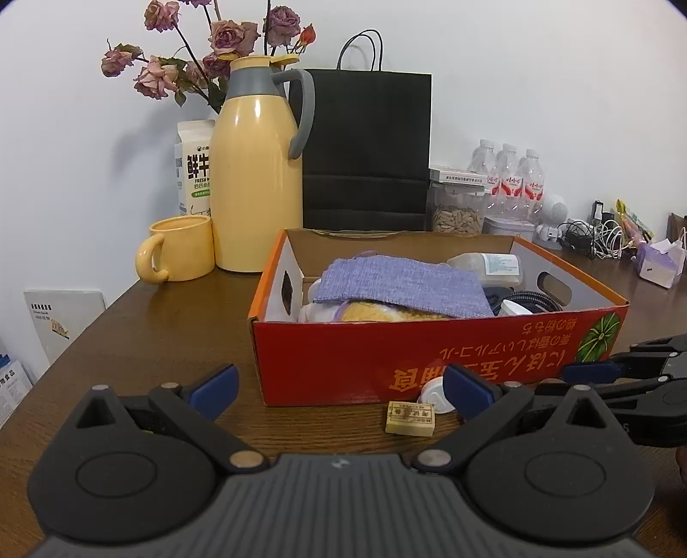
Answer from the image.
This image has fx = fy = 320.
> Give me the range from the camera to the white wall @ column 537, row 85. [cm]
Looks like 56.0 cm.
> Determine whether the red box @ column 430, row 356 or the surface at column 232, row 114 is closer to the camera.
Pretty sure it's the red box @ column 430, row 356.
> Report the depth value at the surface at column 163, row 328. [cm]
Its depth is about 30.1 cm.
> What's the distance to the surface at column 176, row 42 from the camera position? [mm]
Roughly 491 mm from the viewpoint.
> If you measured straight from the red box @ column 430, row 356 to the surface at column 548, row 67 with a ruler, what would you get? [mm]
~825 mm
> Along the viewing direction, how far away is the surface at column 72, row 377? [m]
I'd estimate 0.209 m.
